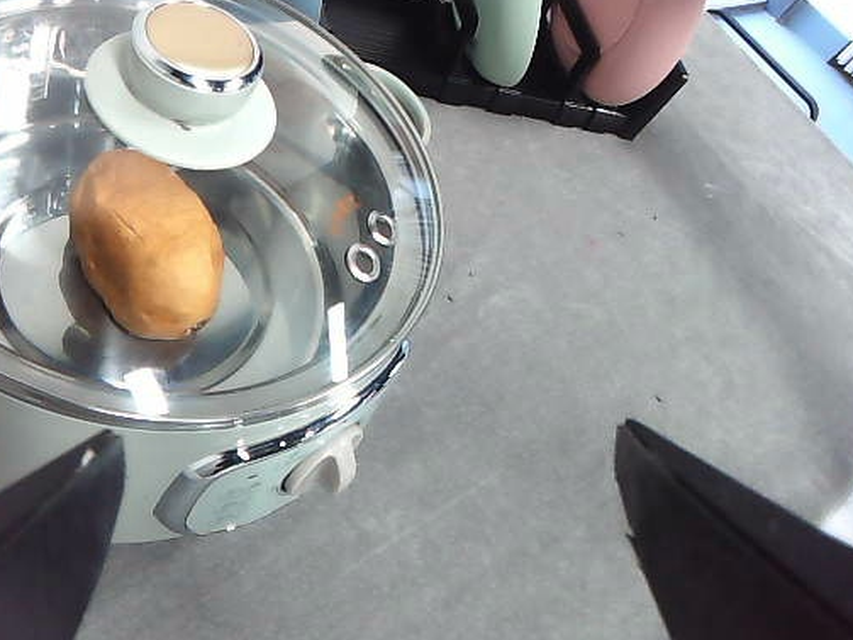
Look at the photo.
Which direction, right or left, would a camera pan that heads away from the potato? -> right
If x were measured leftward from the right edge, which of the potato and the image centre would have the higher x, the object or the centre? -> the object
